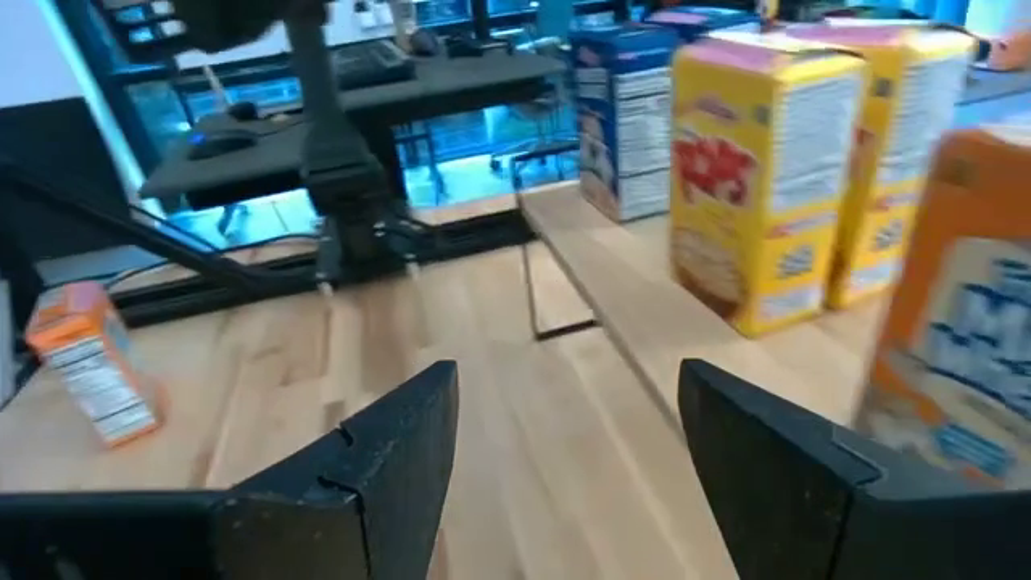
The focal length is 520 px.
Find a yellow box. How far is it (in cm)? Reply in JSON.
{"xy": [767, 89], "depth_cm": 19.4}
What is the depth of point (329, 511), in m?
0.053
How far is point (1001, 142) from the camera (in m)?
0.112
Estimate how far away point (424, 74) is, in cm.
105.0
